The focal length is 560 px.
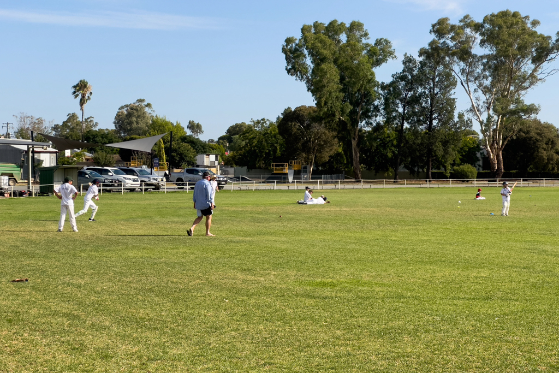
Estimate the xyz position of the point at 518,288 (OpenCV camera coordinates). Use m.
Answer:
(3.57, 1.52, 8.39)

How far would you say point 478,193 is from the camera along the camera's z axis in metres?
33.3

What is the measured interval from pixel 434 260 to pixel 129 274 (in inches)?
226

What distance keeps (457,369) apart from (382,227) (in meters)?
12.5

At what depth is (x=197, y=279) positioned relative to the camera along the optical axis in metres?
9.20

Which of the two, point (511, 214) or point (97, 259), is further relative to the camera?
point (511, 214)

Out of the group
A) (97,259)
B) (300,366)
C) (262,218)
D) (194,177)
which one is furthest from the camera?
(194,177)

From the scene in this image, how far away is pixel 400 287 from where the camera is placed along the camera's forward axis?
852 cm

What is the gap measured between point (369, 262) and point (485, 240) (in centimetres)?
499

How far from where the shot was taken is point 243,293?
8.20 m

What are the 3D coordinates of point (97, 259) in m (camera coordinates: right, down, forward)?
(-3.62, 1.45, 11.21)

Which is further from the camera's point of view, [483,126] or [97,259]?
[483,126]

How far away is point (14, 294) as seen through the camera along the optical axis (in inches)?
317

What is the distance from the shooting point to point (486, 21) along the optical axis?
216 feet

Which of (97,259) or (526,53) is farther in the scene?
(526,53)

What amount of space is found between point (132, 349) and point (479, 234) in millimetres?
12221

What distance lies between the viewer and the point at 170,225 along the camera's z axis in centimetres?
1834

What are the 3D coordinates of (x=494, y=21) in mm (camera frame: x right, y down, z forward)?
(24843, -19066, 65062)

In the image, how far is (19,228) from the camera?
17.1m

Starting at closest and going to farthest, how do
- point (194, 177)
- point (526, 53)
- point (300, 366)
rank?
point (300, 366) < point (194, 177) < point (526, 53)

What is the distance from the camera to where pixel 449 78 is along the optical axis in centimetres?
7125

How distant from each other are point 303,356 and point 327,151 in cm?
7256

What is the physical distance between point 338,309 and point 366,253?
4936 millimetres
